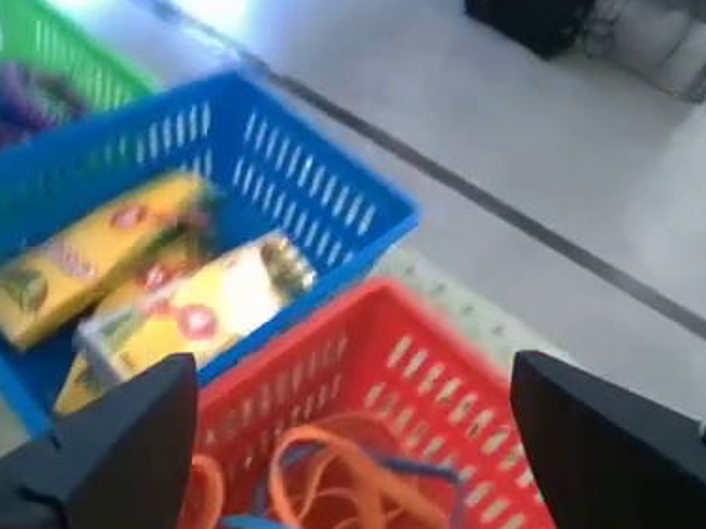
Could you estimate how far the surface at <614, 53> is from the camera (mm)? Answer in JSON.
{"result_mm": 2725}
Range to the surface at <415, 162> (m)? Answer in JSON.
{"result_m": 1.993}
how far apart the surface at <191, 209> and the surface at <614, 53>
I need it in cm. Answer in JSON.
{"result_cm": 290.1}
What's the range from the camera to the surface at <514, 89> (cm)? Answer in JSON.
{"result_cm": 240.8}
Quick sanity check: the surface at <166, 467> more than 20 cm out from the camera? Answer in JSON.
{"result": false}
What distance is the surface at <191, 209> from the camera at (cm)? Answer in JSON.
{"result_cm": 24.2}
